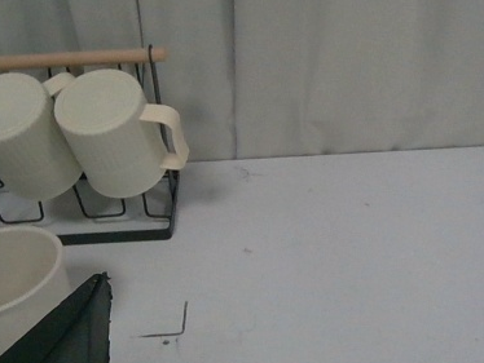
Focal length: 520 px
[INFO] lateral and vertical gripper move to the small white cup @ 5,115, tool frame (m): left: 0.217 and down: 0.109
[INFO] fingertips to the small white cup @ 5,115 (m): 0.393
